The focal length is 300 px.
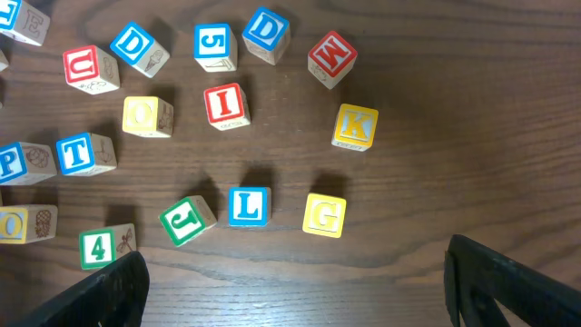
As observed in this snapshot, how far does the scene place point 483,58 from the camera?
0.26 m

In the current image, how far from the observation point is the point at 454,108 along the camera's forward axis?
0.26 meters

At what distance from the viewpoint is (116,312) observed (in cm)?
8.2

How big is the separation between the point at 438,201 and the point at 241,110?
185 millimetres

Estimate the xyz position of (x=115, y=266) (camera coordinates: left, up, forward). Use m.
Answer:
(0.048, -0.029, 0.082)

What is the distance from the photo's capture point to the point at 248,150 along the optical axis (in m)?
0.27

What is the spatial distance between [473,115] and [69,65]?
0.36 m

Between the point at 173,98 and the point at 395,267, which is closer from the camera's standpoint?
the point at 395,267

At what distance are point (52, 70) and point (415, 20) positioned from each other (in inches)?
13.82

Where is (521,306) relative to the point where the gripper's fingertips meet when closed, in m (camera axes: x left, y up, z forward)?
(-0.052, 0.003, -0.030)

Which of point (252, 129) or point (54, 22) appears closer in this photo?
point (252, 129)

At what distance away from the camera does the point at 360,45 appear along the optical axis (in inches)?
10.60

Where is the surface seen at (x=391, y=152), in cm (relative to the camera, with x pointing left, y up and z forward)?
(-9.2, 0.9, 25.9)

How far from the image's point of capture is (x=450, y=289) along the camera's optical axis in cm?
9.3

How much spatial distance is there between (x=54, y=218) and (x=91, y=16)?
198 millimetres

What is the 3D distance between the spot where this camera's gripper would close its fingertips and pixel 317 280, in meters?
0.17

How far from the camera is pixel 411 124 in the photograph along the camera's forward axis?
0.854 ft

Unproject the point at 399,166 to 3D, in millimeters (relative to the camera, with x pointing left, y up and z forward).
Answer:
(-98, -4, 258)

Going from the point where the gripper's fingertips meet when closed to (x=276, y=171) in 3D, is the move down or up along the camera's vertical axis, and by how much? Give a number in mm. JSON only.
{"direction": "up", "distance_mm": 27}

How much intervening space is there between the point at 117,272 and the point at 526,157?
307 mm

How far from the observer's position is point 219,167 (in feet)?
0.88

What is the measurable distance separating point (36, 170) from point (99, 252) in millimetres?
96

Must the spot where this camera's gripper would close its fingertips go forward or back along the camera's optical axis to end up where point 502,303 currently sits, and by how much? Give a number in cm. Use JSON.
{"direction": "back", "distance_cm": 2.5}

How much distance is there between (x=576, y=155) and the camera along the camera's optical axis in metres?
0.25

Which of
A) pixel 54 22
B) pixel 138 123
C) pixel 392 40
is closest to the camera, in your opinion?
pixel 138 123

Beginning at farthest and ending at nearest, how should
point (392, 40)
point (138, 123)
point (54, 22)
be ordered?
point (54, 22), point (392, 40), point (138, 123)

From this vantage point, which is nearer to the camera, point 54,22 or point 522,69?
point 522,69
